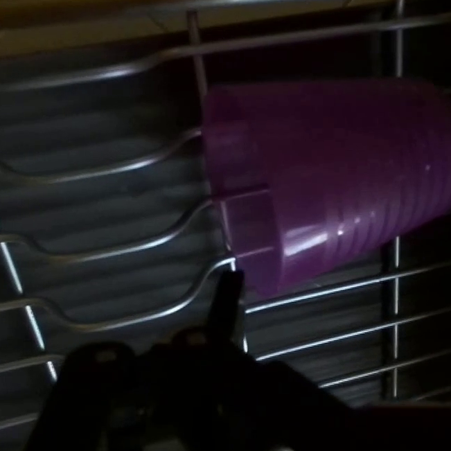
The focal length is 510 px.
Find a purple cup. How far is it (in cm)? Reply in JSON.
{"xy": [347, 165], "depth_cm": 16.1}
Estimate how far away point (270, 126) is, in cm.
15.7
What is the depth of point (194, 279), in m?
0.242
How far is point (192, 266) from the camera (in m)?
0.239
